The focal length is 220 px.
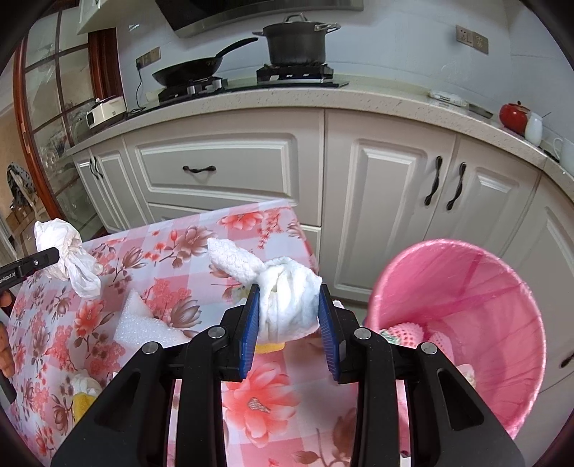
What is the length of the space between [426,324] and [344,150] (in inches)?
15.38

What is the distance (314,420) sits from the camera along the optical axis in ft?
0.500

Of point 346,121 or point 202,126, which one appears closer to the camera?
point 346,121

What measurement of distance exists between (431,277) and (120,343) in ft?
1.272

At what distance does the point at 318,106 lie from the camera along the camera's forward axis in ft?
1.250

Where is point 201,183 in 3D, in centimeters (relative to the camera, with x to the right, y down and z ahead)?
(-27.6, -17.2, 65.2)

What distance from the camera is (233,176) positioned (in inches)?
23.53

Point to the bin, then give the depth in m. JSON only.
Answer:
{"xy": [459, 323], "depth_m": 0.253}

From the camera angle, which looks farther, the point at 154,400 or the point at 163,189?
the point at 163,189

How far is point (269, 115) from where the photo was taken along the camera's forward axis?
0.443 meters

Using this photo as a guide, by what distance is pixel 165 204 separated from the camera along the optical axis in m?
0.781

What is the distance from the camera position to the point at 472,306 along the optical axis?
0.750 feet

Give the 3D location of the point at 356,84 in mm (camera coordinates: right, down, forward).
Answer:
(285, -644, 738)

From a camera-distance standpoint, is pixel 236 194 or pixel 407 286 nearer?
pixel 407 286

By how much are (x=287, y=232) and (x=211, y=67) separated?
0.777 metres

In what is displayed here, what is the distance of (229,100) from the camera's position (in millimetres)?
417

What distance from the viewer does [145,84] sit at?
97.0cm

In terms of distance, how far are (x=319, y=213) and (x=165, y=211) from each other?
632 millimetres
